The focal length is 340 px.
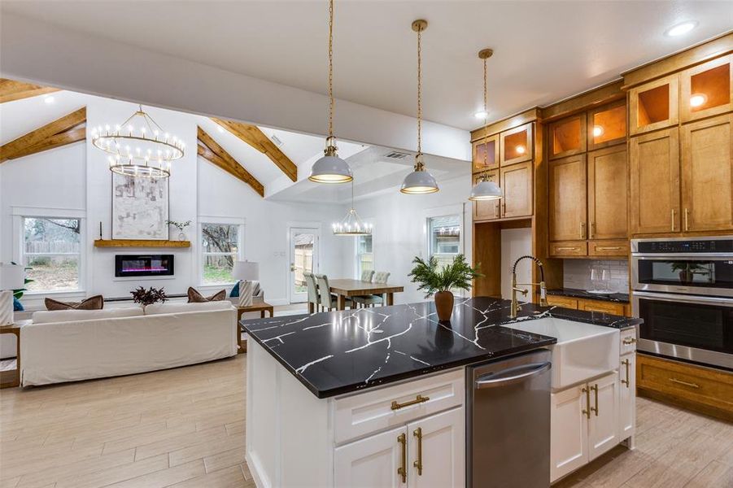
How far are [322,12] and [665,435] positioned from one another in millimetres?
3908

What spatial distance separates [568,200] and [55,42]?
15.7 feet

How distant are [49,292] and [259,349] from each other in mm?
6669

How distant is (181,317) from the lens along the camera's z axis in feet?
12.9

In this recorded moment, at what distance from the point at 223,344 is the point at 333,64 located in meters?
3.44

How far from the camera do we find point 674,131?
2881 mm

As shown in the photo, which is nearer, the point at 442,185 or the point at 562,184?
the point at 562,184

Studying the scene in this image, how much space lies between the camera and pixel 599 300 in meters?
3.37

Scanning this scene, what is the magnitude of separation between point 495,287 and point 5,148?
839cm

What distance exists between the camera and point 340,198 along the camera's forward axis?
342 inches

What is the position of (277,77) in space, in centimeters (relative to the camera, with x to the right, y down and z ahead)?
(-83, -155, 317)

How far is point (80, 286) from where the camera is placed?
650 cm

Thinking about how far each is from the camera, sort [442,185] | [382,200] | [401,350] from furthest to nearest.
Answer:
1. [382,200]
2. [442,185]
3. [401,350]

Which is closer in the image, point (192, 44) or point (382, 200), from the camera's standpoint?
point (192, 44)

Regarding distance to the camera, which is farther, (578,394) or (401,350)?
(578,394)

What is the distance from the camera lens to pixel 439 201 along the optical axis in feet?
19.7

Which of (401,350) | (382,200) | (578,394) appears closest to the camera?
(401,350)

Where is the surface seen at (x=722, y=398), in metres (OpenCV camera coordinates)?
(2.74, 1.19, 2.62)

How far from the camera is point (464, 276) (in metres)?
2.23

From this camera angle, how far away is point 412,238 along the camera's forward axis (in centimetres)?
676

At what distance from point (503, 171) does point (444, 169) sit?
1.00 meters

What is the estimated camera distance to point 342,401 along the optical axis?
121cm

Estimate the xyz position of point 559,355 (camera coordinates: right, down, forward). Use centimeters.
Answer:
(104, 60, 184)
